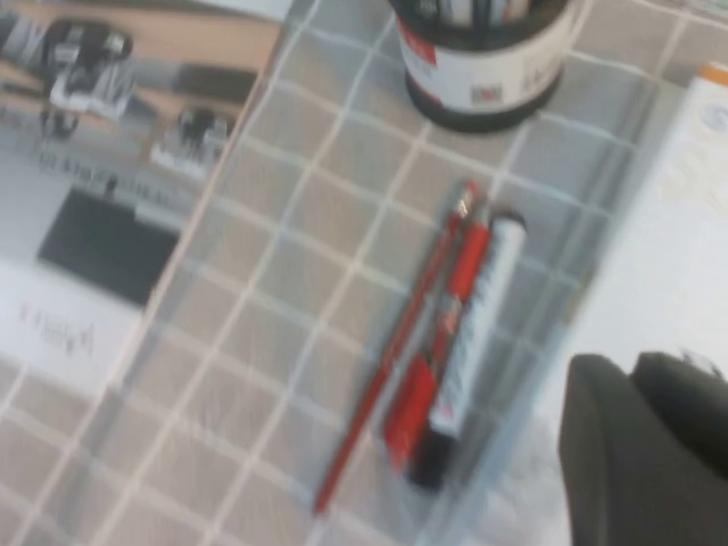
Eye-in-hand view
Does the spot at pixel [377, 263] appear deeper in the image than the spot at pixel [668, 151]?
Yep.
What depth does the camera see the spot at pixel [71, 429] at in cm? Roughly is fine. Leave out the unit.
37
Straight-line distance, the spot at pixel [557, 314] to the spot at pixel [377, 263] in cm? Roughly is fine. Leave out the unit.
10
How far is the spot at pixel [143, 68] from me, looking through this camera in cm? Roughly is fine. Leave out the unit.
41
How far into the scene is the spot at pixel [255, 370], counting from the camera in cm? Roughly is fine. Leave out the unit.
36
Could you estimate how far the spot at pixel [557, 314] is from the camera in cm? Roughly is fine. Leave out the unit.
34
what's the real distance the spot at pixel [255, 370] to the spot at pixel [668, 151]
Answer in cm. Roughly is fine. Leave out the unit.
22
